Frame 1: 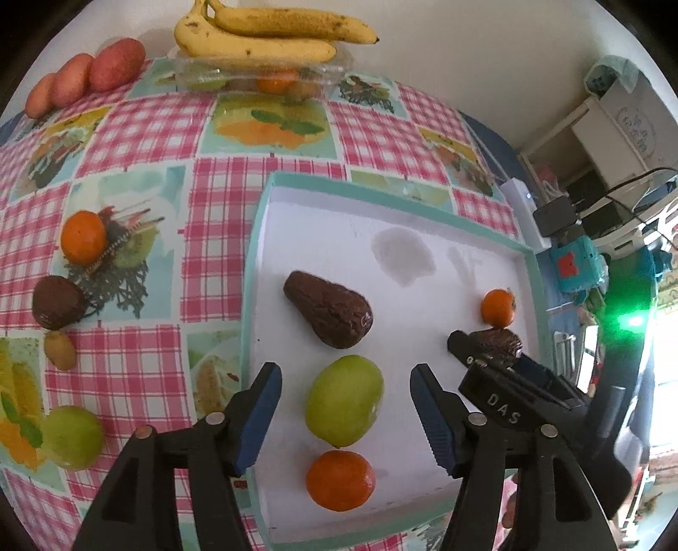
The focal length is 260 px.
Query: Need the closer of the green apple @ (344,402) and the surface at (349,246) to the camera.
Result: the green apple @ (344,402)
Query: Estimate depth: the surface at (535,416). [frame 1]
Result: about 8.4 cm
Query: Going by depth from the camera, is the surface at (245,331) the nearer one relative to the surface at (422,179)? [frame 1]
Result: yep
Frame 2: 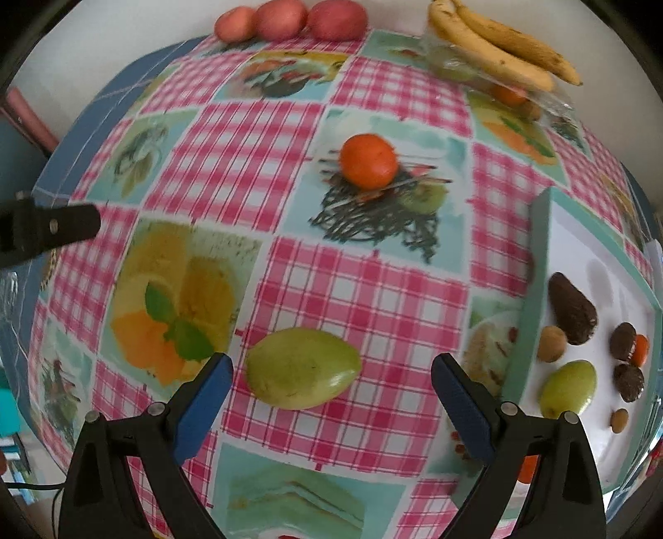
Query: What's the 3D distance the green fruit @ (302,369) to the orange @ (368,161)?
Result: about 11.4 cm
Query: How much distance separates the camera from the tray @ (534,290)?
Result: about 11.9 cm
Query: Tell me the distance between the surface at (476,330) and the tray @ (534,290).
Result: about 4.7 cm
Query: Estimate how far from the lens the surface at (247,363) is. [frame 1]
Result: about 12.0 cm
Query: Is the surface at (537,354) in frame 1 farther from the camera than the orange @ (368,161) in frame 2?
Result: yep
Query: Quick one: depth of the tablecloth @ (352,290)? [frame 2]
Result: about 14.0 cm
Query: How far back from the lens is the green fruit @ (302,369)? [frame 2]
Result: about 10.0 cm
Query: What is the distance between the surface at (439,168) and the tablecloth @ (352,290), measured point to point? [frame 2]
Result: about 11.0 cm
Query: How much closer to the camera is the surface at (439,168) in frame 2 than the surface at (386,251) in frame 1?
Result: 3.5 cm
